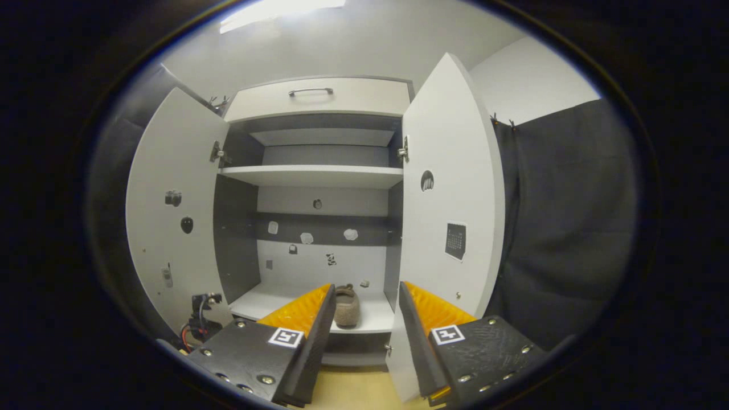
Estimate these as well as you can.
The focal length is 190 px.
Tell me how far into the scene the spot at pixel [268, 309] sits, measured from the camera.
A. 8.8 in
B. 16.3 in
B
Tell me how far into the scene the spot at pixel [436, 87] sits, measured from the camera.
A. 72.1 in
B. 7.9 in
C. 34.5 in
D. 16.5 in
B
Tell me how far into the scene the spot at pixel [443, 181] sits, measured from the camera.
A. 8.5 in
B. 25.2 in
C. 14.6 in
A
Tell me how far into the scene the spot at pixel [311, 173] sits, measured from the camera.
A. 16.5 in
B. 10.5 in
A
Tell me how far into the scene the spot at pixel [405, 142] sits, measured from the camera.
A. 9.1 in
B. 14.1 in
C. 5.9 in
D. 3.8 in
B
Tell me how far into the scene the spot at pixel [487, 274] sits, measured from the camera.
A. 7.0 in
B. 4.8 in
B
